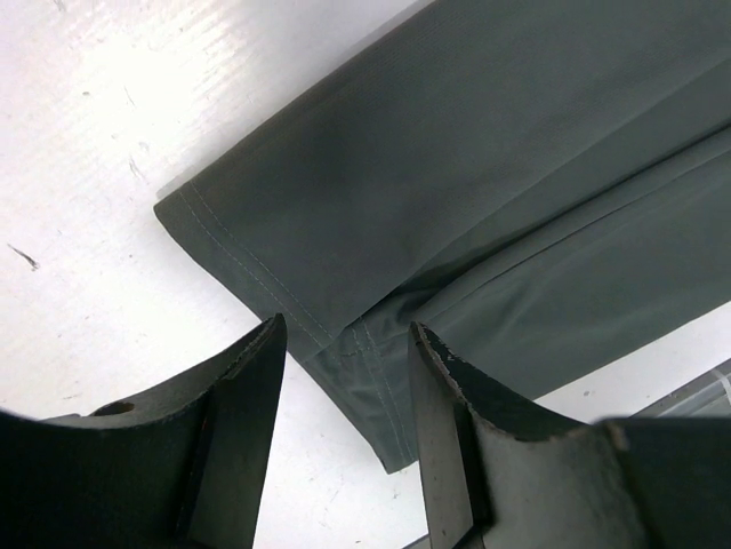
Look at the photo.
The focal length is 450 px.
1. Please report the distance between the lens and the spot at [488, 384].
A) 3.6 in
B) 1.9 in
A
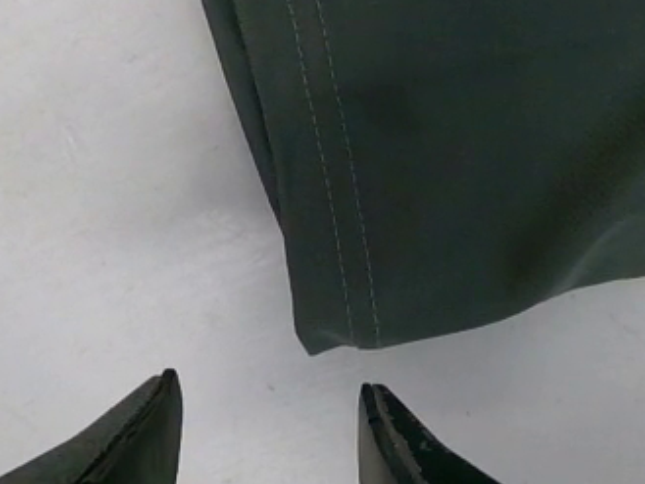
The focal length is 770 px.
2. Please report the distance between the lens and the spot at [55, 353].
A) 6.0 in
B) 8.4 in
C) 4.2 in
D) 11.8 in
B
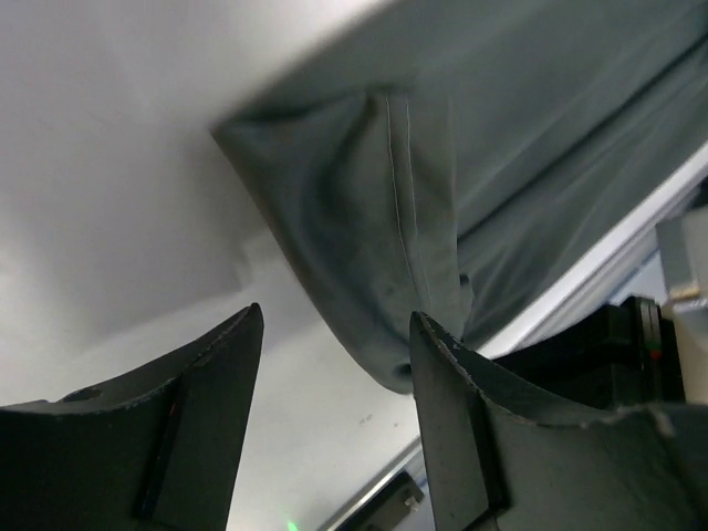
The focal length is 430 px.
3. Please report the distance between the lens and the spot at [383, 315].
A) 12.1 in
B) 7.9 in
B
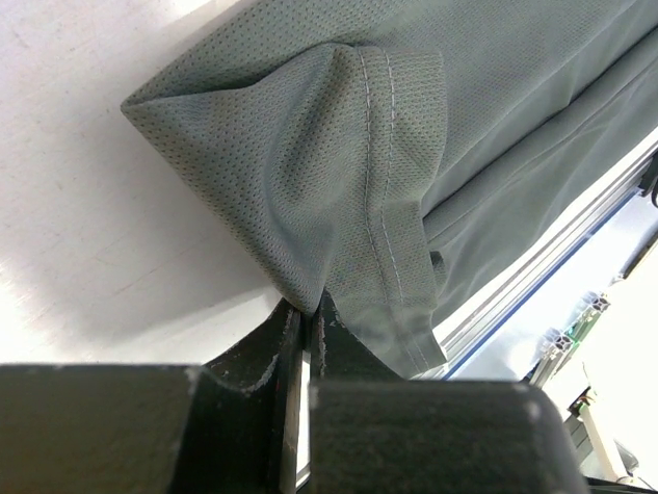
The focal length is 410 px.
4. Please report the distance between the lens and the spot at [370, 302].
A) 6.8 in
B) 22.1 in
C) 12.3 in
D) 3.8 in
A
